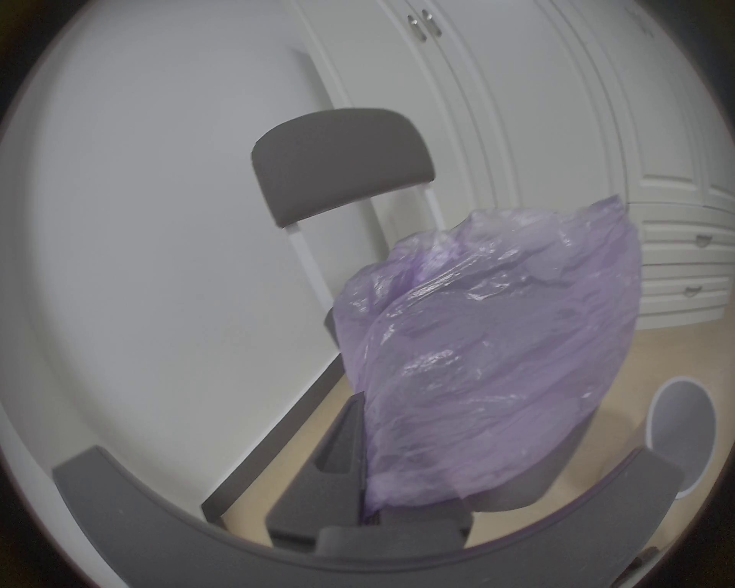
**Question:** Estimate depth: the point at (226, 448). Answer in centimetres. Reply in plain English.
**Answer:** It's roughly 42.0 centimeters from the lens.

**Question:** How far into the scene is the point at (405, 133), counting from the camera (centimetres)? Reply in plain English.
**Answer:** Its depth is about 37.0 centimeters.

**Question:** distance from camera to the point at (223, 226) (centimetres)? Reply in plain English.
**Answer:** About 48.8 centimeters.

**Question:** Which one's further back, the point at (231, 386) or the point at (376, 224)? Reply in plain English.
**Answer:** The point at (376, 224) is the more distant one.

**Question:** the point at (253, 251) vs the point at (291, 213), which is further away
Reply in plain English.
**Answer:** That would be the point at (253, 251).

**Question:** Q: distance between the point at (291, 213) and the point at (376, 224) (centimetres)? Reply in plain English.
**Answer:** The distance is about 75.2 centimeters.

